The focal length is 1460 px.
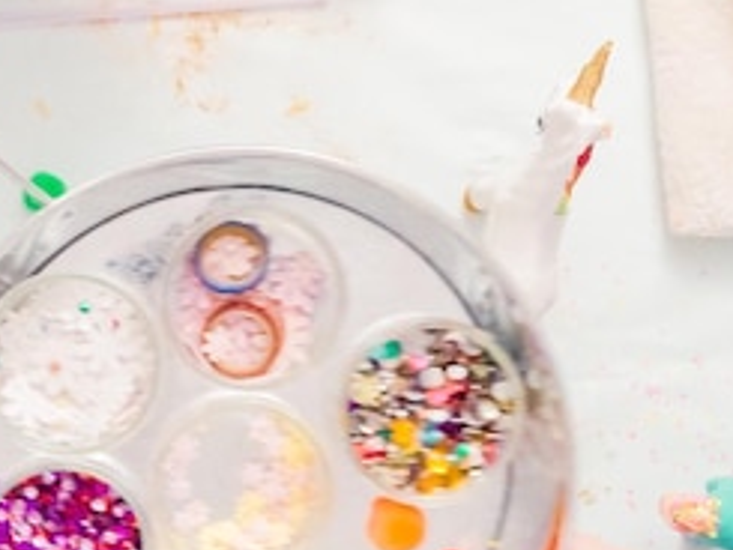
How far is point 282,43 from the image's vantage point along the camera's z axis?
0.93 metres

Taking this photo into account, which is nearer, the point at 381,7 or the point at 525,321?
the point at 525,321

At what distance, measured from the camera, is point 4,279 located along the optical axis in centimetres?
74

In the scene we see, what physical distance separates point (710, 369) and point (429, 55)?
0.27 m

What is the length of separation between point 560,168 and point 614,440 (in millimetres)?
211

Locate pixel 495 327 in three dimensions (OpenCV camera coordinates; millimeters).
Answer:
(66, 27, 773)

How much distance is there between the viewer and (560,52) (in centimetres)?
96

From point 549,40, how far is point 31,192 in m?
0.34

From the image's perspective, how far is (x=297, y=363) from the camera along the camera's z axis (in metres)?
0.80

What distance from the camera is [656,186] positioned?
966 mm

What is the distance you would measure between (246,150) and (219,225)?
94 millimetres

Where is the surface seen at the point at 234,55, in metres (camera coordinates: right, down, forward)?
(-0.08, -0.14, 0.93)

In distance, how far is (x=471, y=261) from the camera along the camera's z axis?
29.6 inches

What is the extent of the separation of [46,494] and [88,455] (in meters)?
0.03

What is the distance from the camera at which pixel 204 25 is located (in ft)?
3.03

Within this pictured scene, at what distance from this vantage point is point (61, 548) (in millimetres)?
744

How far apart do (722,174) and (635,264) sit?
0.08 metres

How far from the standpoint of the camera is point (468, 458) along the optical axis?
30.8 inches

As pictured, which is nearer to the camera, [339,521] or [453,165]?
[339,521]

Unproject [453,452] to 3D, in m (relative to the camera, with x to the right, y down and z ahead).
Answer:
(0.05, 0.09, 0.78)
